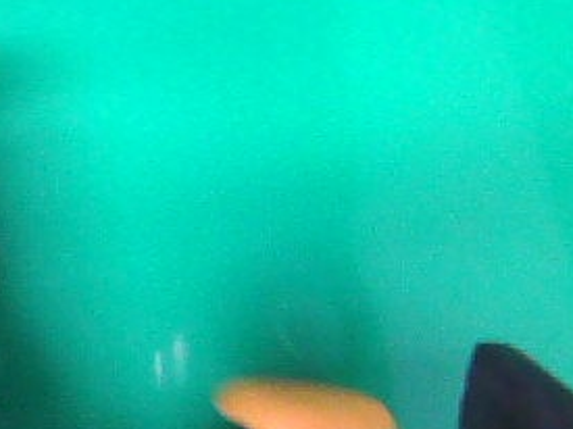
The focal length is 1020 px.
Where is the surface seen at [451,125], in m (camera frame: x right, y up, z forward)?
(0.041, 0.022, 0.264)

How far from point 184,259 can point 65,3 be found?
0.068m

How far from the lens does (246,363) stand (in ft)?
0.809

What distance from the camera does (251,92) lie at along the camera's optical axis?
0.825 feet

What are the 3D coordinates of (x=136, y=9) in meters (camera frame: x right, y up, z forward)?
(-0.036, 0.050, 0.245)

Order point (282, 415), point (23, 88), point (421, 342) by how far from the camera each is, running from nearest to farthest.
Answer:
point (282, 415) → point (23, 88) → point (421, 342)

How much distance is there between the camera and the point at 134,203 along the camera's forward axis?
24.2 centimetres

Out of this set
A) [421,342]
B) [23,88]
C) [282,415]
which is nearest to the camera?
[282,415]

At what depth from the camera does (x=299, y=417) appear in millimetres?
216

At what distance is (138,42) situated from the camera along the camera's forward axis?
245 mm

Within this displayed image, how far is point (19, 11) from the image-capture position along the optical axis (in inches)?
9.36

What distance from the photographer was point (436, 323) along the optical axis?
0.258 meters

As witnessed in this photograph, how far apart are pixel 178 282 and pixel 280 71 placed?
0.190 ft

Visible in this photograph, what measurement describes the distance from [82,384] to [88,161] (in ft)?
0.170

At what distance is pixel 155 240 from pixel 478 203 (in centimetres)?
8.2

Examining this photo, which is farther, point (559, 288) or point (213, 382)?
point (559, 288)

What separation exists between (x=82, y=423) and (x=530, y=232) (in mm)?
120

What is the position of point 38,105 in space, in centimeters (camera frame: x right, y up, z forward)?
(-5.9, 2.6, 23.8)

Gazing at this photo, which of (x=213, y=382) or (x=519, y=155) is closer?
(x=213, y=382)

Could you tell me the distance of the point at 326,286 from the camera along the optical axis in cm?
25.3

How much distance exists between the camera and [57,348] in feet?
0.772

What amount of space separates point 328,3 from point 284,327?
8.1cm
